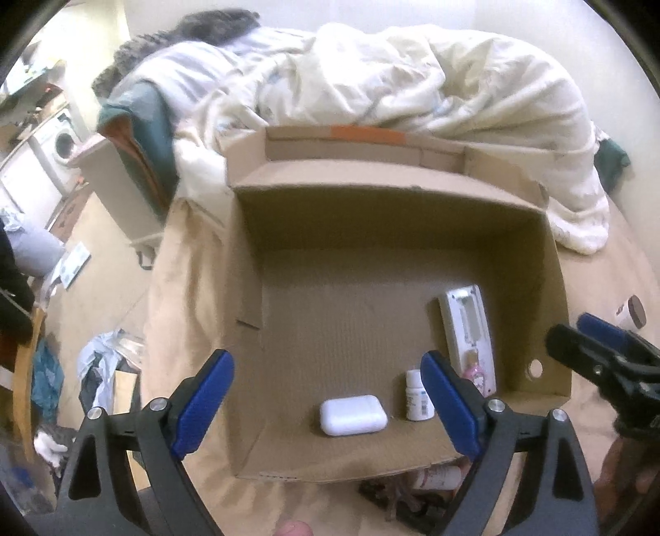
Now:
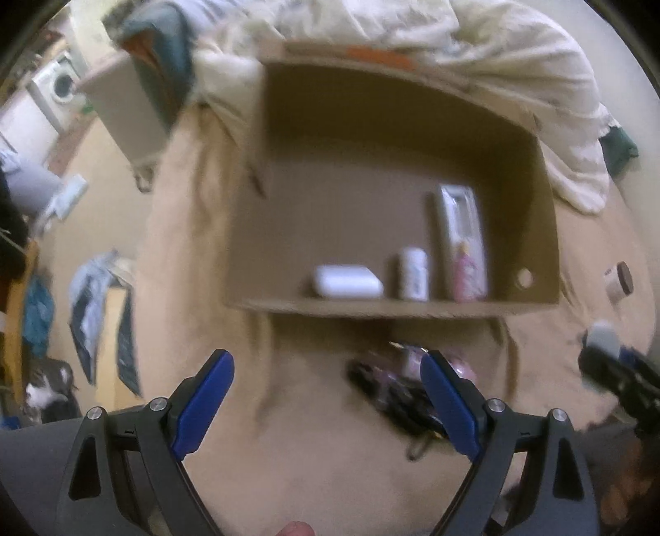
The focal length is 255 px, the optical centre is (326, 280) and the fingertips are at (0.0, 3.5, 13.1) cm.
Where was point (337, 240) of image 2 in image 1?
[340, 369]
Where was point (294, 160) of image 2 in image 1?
[287, 283]
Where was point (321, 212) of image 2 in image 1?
[321, 341]
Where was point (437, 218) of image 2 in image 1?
[444, 328]
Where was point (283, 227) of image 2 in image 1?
[283, 360]
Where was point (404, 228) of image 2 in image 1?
[409, 343]
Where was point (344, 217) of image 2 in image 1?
[346, 343]
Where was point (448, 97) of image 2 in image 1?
[447, 196]
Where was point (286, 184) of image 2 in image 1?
[281, 311]
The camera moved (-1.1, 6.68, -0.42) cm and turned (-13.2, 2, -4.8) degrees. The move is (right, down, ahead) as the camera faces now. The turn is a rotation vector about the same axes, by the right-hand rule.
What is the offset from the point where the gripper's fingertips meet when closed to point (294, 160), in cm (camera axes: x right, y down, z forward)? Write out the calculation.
Match in image 1: (287, 283)
Lens distortion: too large to triangulate
Depth ≈ 24.1 cm
Right of the camera ≈ -3.4 cm
Down from the camera ≈ -12.4 cm
From the fingertips = (right, down, depth) - fingertips = (-3.4, -12.4, 24.1) - (0.0, 3.5, 13.1) = (-3.4, -15.9, 11.0) cm
Between the fingers? no
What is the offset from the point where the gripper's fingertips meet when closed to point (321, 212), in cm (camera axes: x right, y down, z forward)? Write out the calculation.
Match in image 1: (321, 341)
Lens distortion: small
With the camera's turn undone = (321, 341) rotated by (13.2, -2, 4.8) degrees = (310, 280)
Parallax in y = 280 - 212 = 68 px
Pixels from centre = 280 - 280 = 0 px
Depth = (focal length * move down - pixels from centre * move ahead) / parallax = (255 * 6.68 - 0 * (-0.42)) / 68 = (1703.4 - 0) / 68 = 1703.4 / 68 = 25.1 cm
Right of the camera = (x - centre x) * depth / focal length = (321 - 326) * 25.1 / 255 = -0.5 cm
Down from the camera = (y - centre y) * depth / focal length = (212 - 280) * 25.1 / 255 = -6.7 cm
From the fingertips = (right, down, depth) - fingertips = (-0.5, -6.7, 25.1) - (0.0, 3.5, 13.1) = (-0.5, -10.2, 12.0) cm
Between the fingers? no
